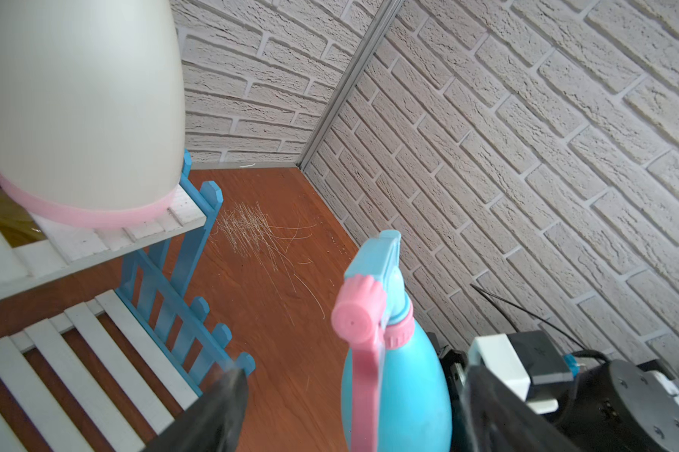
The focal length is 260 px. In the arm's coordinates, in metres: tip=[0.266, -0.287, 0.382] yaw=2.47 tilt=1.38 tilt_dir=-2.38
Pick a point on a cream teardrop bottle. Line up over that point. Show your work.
Cream teardrop bottle: at (86, 99)
Going straight down, the gripper lands: below the picture
Gap right in the picture: about -0.139 m
Gap up in the picture: about 0.081 m
Picture right, in the arm's axes = (cos(yaw), sin(yaw)) = (cos(2.47), sin(2.47)) = (-0.783, 0.622)
Picture up, in the arm's axes = (-sin(yaw), cos(yaw)) = (-0.622, -0.783)
Move = gap right * picture right + gap up * picture up = -0.139 * (-0.783, 0.622) + 0.081 * (-0.622, -0.783) = (0.058, -0.150) m
New position = tip + move = (0.266, -0.287) + (0.058, -0.150) = (0.324, -0.437) m
Length of the move = sqrt(0.058^2 + (-0.150)^2) = 0.161 m
Lined up already (within 0.02 m)? 0.161 >= 0.02, so no
